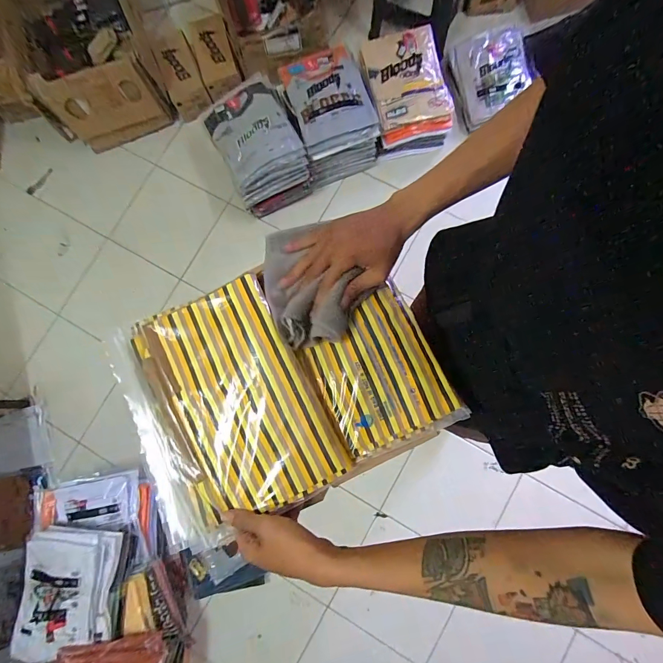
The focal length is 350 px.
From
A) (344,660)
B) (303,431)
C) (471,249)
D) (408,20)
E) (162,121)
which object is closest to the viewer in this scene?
(303,431)

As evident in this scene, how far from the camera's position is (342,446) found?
430mm

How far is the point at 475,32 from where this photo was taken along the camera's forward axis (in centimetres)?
152.4

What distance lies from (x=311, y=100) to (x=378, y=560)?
4.854ft

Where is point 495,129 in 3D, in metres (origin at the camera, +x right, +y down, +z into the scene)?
(0.180, -0.219, 0.400)

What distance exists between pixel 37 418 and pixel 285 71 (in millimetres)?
1746

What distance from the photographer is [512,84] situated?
4.856 ft

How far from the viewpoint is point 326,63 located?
4.557 ft

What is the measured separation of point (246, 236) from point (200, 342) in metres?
1.318

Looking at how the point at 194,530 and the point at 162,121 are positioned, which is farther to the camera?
the point at 162,121

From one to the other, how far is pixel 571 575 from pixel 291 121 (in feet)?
5.040

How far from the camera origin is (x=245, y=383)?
17.22 inches

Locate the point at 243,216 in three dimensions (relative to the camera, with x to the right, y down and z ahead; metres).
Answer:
(-0.393, -0.513, 1.641)

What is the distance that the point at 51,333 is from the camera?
4.913 feet

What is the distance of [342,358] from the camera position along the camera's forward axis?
0.447m

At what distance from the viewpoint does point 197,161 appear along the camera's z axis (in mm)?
1604

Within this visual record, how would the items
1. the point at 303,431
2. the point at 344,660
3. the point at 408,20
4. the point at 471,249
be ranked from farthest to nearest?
1. the point at 408,20
2. the point at 344,660
3. the point at 471,249
4. the point at 303,431

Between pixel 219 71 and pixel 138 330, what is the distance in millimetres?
1657

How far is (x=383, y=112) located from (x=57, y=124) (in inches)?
59.74

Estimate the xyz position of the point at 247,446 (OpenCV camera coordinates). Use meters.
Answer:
(-0.102, 0.141, 0.424)

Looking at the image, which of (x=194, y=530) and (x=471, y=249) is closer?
(x=194, y=530)

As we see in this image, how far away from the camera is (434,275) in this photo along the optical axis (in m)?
0.567

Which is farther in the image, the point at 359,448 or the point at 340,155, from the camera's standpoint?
the point at 340,155
